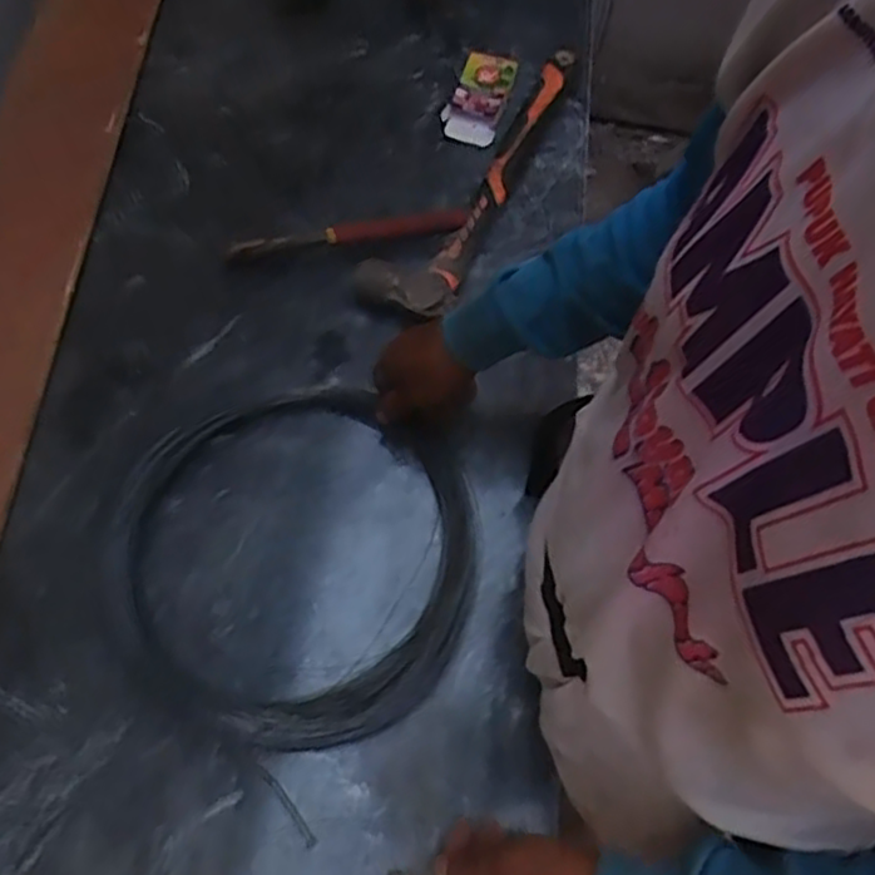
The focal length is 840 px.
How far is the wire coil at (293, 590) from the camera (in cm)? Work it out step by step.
Edges: (113, 567), (476, 567)
Actual size ~ 28.9 cm
Size in the image = 476 - 113 = 363 px
Distance = focal length * actual size / size in the image = 840 * 28.9 / 363 = 66.9 cm
